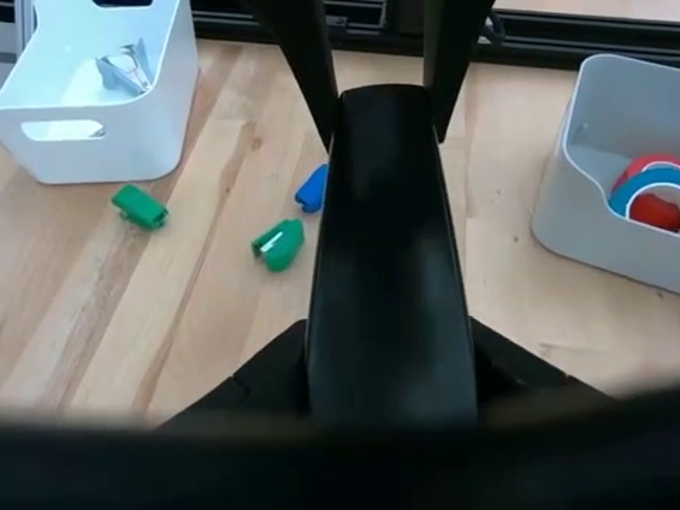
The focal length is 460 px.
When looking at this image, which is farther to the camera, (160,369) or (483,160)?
(483,160)

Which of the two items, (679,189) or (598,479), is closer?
(598,479)

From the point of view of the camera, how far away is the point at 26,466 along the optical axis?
3.5 cm

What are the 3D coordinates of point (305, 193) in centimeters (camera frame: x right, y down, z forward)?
(-2.6, -4.6, 34.7)

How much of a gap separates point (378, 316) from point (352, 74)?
0.422 meters

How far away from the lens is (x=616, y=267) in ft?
1.037

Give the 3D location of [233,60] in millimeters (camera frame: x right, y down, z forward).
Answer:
(-111, -201, 473)

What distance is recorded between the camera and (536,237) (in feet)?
1.114

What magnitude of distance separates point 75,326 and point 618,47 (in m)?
0.548

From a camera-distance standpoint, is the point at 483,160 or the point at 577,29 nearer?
the point at 483,160

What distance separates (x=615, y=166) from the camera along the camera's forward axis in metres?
0.380

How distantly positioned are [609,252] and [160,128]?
1.094 ft

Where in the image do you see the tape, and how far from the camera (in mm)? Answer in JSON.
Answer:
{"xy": [658, 204], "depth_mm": 318}

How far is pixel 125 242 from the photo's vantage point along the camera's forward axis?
1.116 feet

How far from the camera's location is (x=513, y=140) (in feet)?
1.330

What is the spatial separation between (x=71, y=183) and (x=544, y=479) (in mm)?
405

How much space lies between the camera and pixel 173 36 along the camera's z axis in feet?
1.219

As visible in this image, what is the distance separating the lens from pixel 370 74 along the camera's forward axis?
460mm
